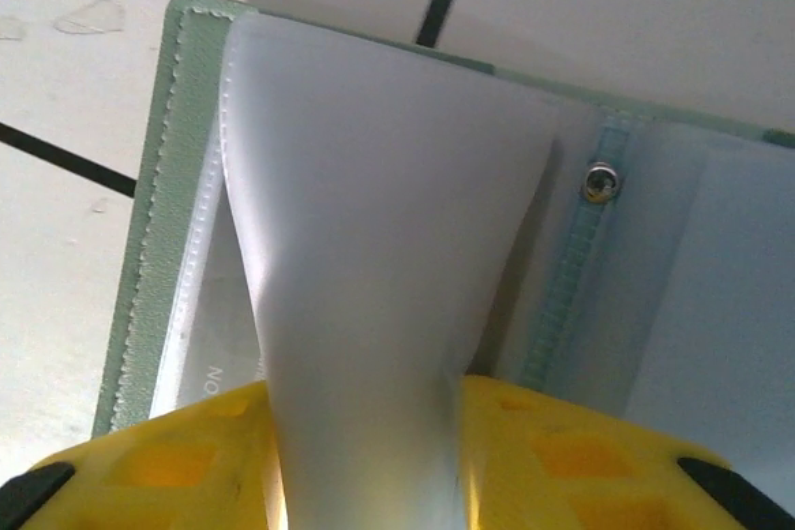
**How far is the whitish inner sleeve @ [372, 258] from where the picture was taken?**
About 8.8 centimeters

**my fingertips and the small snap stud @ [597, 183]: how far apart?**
About 5.4 centimeters

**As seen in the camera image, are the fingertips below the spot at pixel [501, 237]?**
Yes

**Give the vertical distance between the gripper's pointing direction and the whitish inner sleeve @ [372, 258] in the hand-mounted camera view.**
Up 2.6 centimeters

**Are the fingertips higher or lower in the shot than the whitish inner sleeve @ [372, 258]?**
Lower

